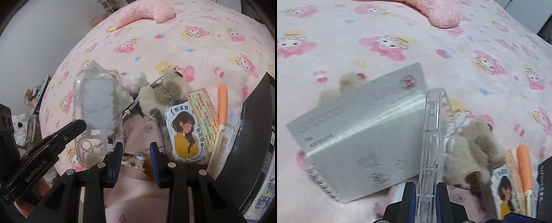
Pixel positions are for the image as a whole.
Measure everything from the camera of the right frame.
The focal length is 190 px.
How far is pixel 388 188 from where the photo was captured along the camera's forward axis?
202mm

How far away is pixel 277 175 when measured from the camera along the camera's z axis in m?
0.161

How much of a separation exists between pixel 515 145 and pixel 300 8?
0.556 m

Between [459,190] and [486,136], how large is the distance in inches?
3.23

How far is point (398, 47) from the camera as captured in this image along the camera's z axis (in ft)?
1.141

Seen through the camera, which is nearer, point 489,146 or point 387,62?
point 489,146

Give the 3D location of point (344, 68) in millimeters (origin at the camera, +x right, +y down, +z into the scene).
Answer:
(-106, -69, 278)

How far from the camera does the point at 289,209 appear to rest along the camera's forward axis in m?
0.147

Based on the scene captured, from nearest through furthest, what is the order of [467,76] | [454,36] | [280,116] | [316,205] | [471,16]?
1. [316,205]
2. [280,116]
3. [467,76]
4. [454,36]
5. [471,16]

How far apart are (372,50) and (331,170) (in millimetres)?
224

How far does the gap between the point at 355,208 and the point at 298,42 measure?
29.0 cm

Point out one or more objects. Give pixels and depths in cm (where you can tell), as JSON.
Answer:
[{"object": "clear phone case", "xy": [430, 154]}, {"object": "grey spiral notebook", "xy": [362, 135], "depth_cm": 16.4}]

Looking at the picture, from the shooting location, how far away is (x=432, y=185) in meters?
0.113

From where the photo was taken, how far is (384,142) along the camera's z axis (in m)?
0.170

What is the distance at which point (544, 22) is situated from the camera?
1393mm

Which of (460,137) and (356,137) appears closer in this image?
(356,137)

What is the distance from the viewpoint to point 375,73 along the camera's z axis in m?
0.290

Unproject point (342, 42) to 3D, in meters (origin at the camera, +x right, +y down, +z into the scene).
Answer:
(-0.128, -0.128, 0.318)
